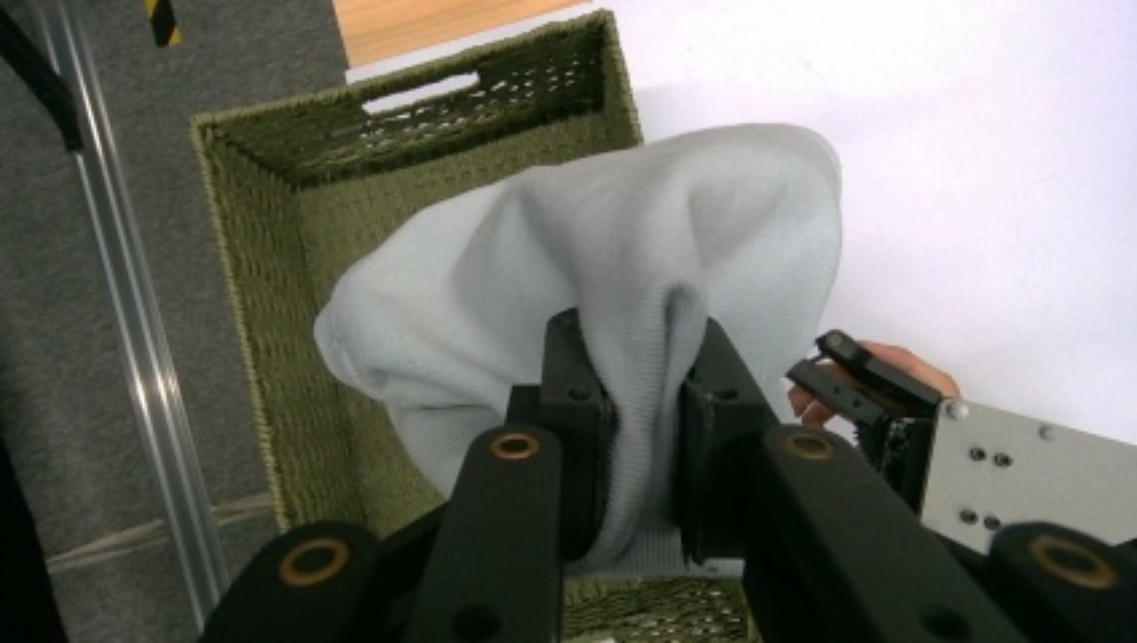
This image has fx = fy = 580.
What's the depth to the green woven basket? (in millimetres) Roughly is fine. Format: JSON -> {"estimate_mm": 449}
